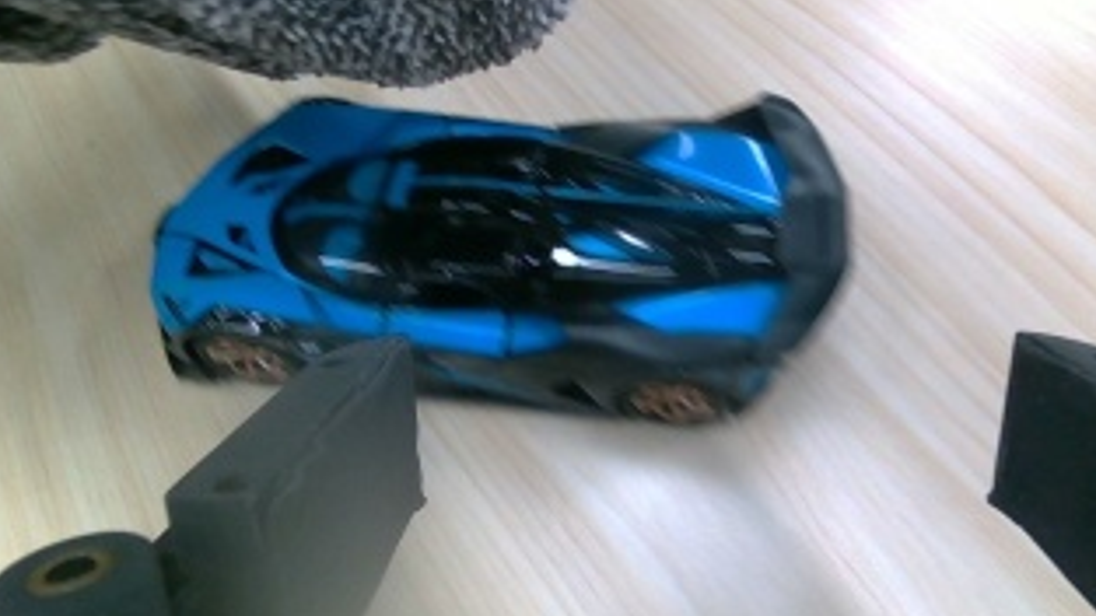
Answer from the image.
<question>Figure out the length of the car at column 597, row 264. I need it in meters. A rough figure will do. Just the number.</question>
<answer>0.14</answer>
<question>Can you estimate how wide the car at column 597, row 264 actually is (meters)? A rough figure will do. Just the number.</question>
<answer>0.06</answer>
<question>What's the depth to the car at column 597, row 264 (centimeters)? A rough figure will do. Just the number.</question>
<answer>15</answer>
